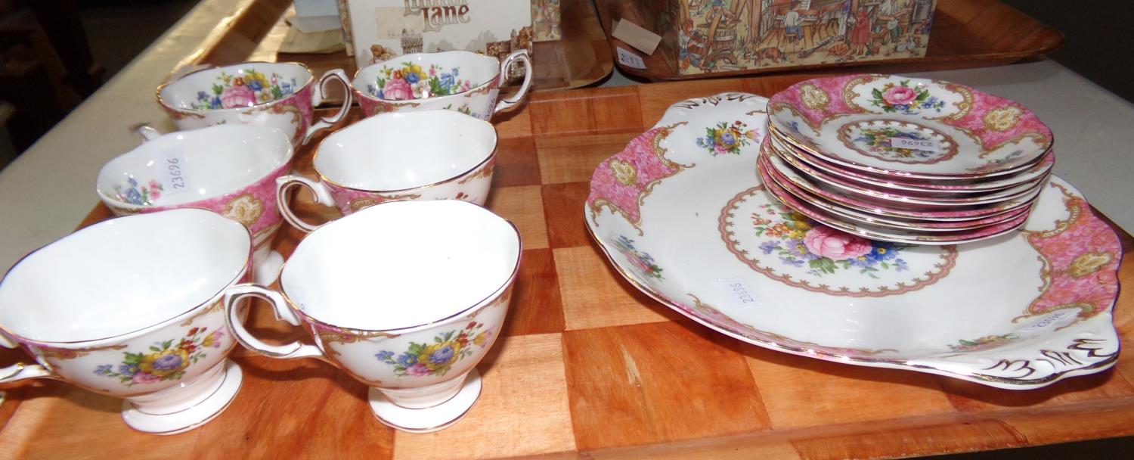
> Is the teacup at (398, 305) set back farther from the camera than the cup handle at (279, 315)? Yes or no?
Yes
> Is the stack of saucer set back farther from the camera than the cup foot rim at (190, 412)? Yes or no?
Yes
> Is the surface at (822, 308) set back farther from the camera than the surface at (1086, 101)? Yes or no?
No
> What depth would a depth sensor at the camera report for the surface at (185, 281)? No need to be exact.
About 444 mm
> Checking: how far is the surface at (835, 318) from my camera right now? No need to be exact.
About 435 mm
> If I drew a straight line from the cup foot rim at (190, 412) to the teacup at (398, 305), how long would it be? No need to be exact.
About 100 mm
